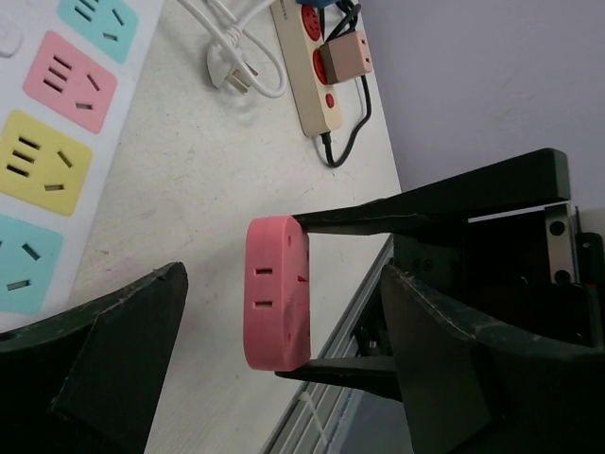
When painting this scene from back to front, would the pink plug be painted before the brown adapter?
no

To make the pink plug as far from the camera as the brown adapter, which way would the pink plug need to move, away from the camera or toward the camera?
away from the camera

